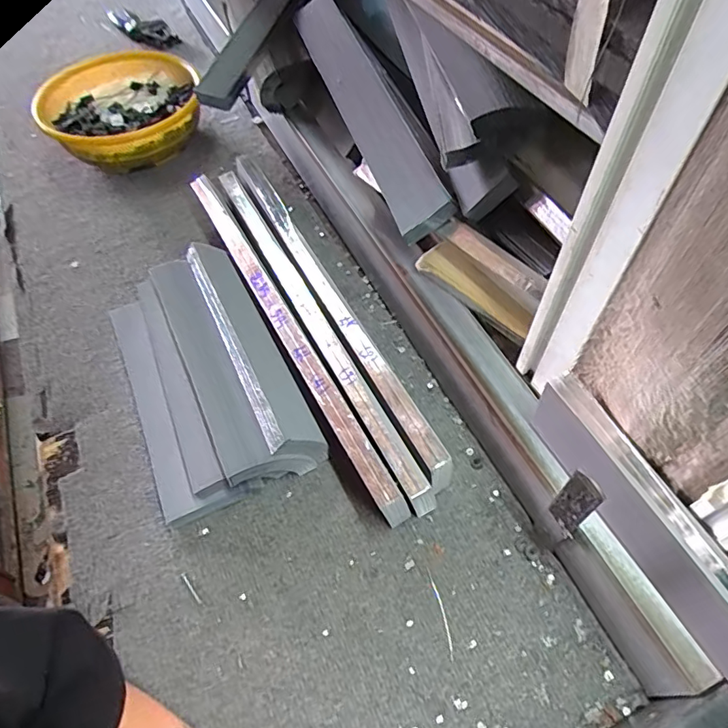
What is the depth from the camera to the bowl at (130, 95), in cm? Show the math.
Edges: (30, 111), (200, 111)
Real size across the view: about 23.2 cm
Apparent size = 200 - 30 = 170 px
Focal length: about 520 px
Distance from the camera = focal length * real size / apparent size = 520 * 23.2 / 170 = 71.0 cm
